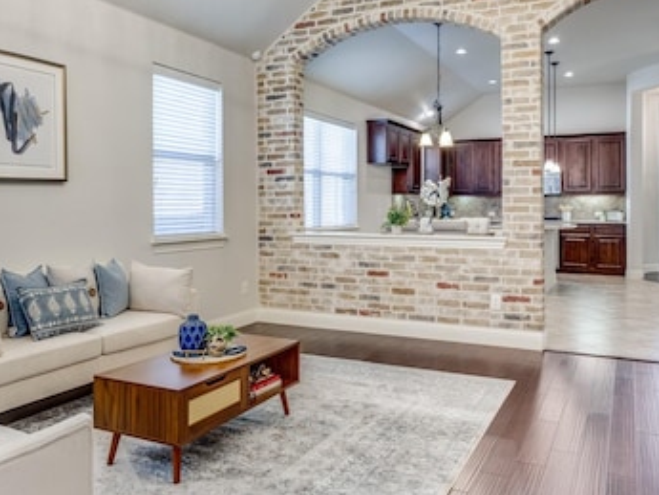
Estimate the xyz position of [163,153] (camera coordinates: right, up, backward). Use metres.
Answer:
(-1.47, 0.84, -5.20)

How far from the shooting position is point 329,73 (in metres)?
7.51

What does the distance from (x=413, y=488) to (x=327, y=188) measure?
5.84 metres

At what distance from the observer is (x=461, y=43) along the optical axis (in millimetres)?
7579

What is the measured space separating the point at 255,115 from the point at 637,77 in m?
6.40

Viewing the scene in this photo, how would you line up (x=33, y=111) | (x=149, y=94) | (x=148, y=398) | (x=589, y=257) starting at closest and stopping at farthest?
(x=148, y=398)
(x=33, y=111)
(x=149, y=94)
(x=589, y=257)

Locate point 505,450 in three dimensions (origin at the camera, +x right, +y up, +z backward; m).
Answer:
(0.90, -1.02, -3.04)

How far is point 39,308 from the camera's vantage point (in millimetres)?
3674

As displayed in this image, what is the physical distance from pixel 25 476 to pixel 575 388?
3399 millimetres

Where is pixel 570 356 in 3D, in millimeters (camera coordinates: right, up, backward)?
(1964, -874, -4784)

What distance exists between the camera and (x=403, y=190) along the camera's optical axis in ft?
33.0

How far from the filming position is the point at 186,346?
319 centimetres

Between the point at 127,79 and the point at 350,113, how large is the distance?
4229mm

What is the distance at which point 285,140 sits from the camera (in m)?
6.09

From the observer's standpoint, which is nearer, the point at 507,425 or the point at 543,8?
the point at 507,425

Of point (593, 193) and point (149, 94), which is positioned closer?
point (149, 94)

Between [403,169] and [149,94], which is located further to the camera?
[403,169]

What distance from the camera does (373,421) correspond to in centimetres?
344

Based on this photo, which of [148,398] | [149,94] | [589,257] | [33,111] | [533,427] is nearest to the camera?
[148,398]

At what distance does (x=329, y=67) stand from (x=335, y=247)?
2.73m

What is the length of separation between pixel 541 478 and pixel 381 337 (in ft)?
9.27

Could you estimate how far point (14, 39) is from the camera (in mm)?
3942

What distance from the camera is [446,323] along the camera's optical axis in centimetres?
534
